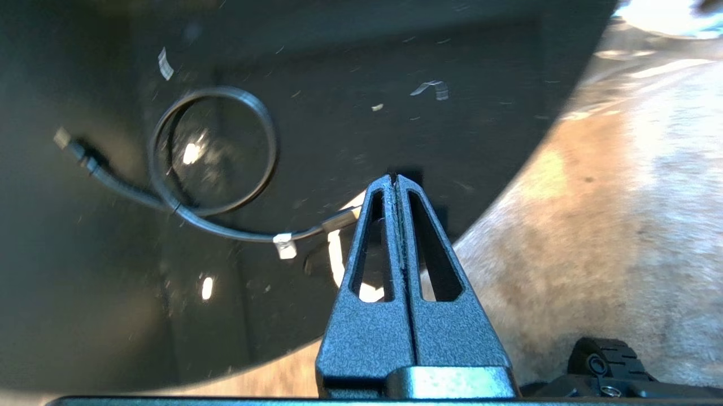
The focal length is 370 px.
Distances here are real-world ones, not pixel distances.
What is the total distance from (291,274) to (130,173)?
148 millimetres

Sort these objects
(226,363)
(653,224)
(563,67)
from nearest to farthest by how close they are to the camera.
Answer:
1. (563,67)
2. (226,363)
3. (653,224)

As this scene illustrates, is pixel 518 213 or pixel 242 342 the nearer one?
pixel 242 342

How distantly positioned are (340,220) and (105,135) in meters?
0.20

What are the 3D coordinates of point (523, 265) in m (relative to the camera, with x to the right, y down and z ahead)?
(0.294, 0.100, 0.663)

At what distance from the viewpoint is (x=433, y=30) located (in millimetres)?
254

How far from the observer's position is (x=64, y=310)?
299 millimetres

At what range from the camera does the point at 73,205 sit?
0.29m

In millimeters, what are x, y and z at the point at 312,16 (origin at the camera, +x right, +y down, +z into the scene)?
(-34, -137, 259)

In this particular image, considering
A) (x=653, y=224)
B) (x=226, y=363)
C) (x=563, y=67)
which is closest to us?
(x=563, y=67)

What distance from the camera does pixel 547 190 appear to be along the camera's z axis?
65.1 centimetres

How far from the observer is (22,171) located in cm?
29.4

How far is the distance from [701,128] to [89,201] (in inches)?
34.24

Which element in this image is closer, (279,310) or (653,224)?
(279,310)

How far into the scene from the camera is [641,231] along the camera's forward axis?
2.105 feet

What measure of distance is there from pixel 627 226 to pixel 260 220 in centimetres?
65.8

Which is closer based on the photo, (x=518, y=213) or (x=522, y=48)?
(x=522, y=48)

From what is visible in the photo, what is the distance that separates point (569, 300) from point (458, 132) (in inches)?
21.82

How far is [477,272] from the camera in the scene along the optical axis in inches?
26.49

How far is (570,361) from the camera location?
649mm

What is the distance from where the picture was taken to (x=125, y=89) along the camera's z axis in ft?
0.92

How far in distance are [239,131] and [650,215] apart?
0.70m

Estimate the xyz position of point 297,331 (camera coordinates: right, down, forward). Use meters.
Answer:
(-0.047, 0.091, 0.278)
